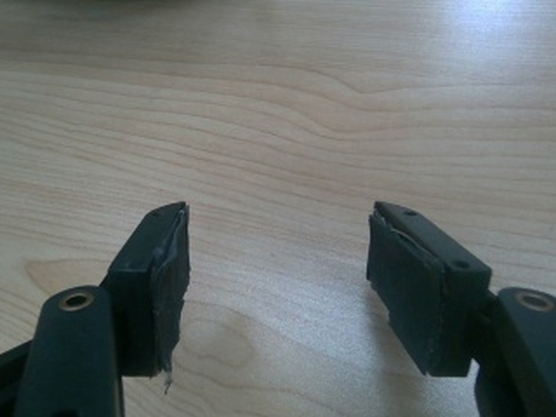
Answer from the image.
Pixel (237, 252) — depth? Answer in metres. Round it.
0.14 metres
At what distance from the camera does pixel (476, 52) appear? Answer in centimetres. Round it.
17 centimetres
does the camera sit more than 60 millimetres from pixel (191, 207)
Yes
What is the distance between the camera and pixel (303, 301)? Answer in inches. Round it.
5 inches
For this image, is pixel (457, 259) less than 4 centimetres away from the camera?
No
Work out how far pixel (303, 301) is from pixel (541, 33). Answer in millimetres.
158 millimetres
